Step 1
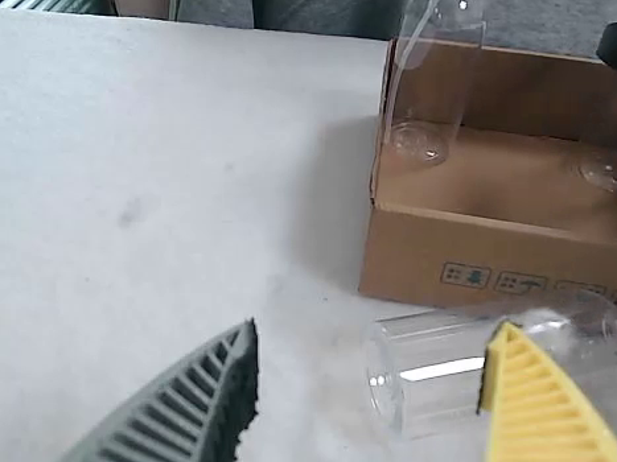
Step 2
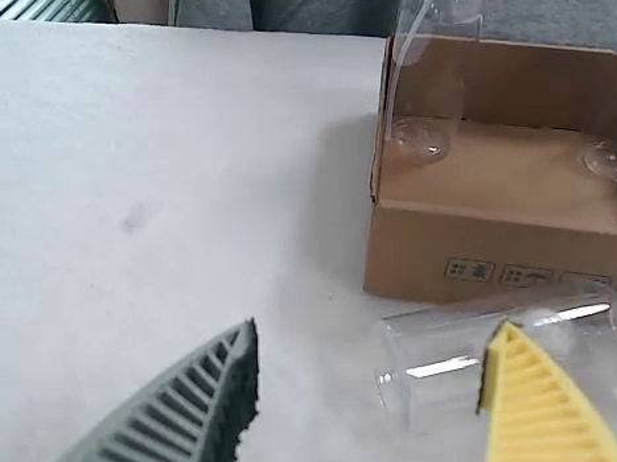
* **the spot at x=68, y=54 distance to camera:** 45.9 cm
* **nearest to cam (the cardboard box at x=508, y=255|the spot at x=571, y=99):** The cardboard box at x=508, y=255
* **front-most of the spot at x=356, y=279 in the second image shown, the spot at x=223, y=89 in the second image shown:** The spot at x=356, y=279 in the second image shown
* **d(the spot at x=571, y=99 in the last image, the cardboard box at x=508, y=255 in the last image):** 17.6 cm
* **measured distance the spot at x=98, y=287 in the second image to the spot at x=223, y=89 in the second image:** 18.0 cm
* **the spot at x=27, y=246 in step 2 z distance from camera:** 31.8 cm
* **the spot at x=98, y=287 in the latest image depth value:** 29.7 cm
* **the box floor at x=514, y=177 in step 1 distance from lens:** 37.9 cm
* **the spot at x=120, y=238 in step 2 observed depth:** 32.0 cm
